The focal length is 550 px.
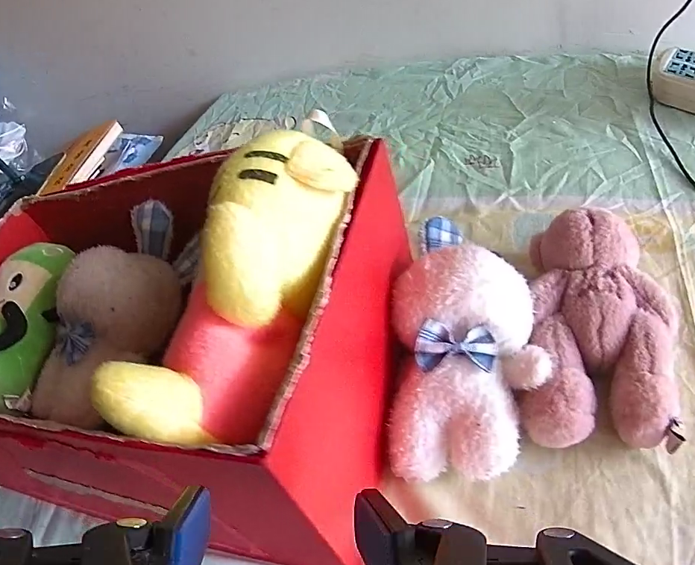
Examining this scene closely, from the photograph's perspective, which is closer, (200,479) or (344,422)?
(200,479)

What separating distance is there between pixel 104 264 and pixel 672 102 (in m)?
0.520

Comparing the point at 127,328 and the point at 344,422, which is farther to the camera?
the point at 127,328

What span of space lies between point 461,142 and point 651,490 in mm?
356

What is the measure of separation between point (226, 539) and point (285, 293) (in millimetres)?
128

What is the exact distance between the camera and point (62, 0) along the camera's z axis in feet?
2.270

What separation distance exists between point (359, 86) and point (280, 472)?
56.5 centimetres

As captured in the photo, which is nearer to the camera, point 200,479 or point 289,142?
point 200,479

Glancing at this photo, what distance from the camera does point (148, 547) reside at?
0.090m

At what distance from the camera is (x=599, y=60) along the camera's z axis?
1.853 feet

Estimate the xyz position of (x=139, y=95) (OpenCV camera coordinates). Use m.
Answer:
(-0.318, -0.305, 0.807)

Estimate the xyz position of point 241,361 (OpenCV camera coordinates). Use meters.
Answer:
(-0.040, 0.030, 0.208)

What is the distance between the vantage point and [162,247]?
349 millimetres

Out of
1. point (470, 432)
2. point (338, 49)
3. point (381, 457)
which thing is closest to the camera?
point (470, 432)

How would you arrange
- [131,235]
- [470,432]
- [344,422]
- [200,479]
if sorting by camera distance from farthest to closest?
1. [131,235]
2. [470,432]
3. [344,422]
4. [200,479]

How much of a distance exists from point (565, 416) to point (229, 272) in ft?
0.553

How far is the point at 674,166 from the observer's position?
0.409 m

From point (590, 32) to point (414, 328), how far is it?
1.649 ft

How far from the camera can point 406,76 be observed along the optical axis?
63.6cm

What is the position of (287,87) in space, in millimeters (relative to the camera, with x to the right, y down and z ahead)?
(-74, -262, 711)

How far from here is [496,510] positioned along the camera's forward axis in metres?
0.257

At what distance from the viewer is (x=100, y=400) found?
18.4 centimetres

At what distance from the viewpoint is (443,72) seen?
621 millimetres
